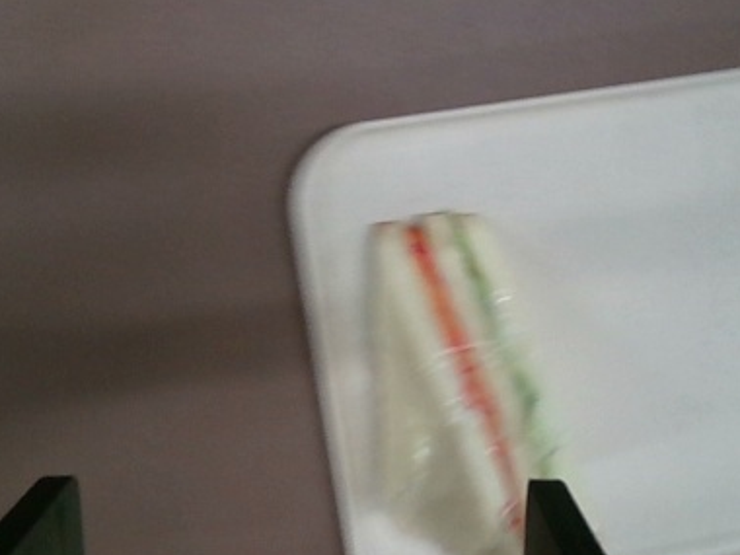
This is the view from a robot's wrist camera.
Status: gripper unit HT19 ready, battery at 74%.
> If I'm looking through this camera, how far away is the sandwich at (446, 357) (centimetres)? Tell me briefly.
The depth is 30.1 cm.
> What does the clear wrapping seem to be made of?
It seems to be made of thin plastic film.
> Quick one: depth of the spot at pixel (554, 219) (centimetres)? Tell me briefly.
Estimated at 33.8 cm.
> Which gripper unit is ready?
Gripper unit HT19 is ready.
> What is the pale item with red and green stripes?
A sandwich
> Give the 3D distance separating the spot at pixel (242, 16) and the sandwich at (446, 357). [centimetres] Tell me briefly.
Somewhere around 15.8 cm.
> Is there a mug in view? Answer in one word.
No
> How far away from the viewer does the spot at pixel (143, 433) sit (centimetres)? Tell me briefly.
About 34.4 cm.
